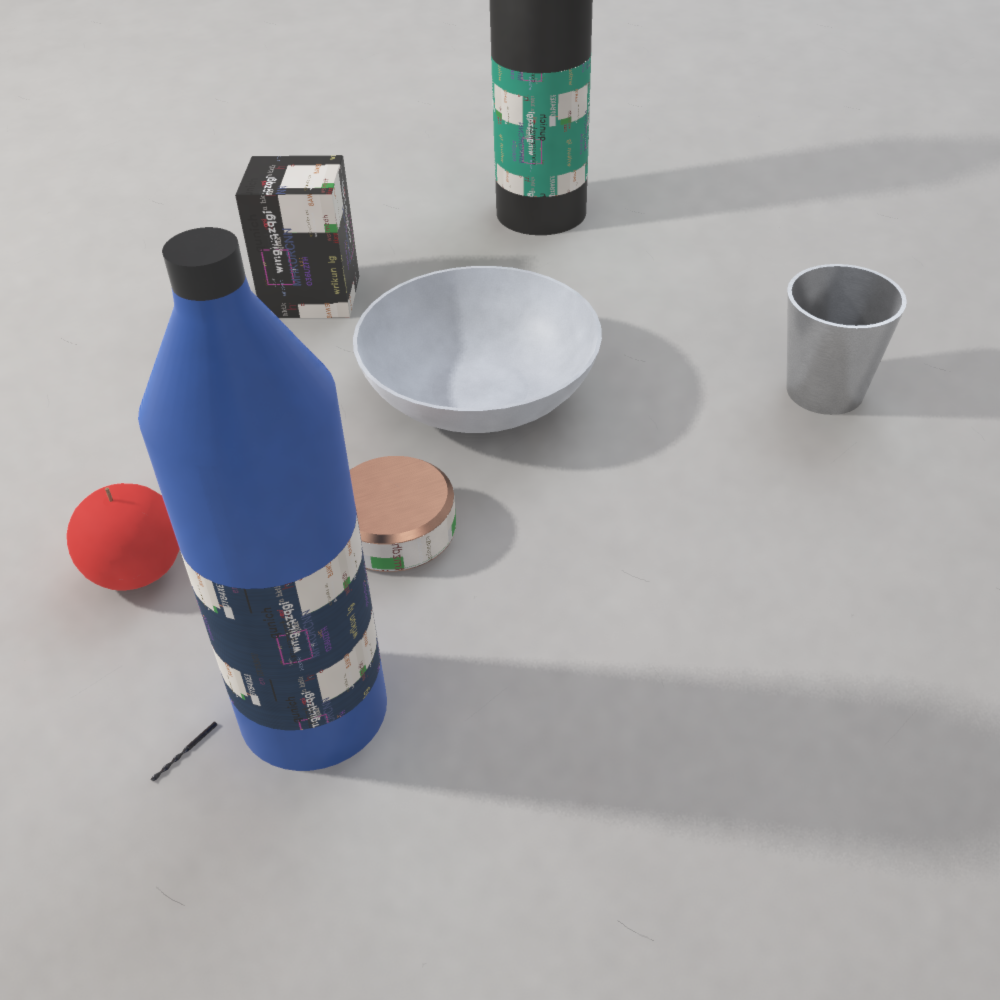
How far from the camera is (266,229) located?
2.915ft

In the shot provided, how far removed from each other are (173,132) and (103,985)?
3.141ft

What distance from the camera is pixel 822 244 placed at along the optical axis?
1012 millimetres

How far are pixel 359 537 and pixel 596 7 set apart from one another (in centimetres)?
114.6

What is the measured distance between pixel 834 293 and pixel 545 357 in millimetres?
227

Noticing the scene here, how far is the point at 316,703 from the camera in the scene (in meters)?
0.580

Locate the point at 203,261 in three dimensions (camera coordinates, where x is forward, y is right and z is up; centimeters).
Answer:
(42.9, -11.6, 9.3)

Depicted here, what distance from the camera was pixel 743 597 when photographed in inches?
27.74

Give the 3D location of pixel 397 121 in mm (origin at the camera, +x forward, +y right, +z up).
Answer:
(1224, -115, 424)

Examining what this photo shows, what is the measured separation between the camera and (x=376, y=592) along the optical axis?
2.351 feet

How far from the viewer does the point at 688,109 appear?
1.226 m

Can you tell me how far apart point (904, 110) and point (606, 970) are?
1024 mm

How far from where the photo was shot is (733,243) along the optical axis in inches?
40.06

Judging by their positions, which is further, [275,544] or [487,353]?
[487,353]

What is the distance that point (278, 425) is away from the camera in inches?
18.21

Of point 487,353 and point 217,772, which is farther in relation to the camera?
point 487,353

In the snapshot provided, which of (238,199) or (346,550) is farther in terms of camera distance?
(238,199)

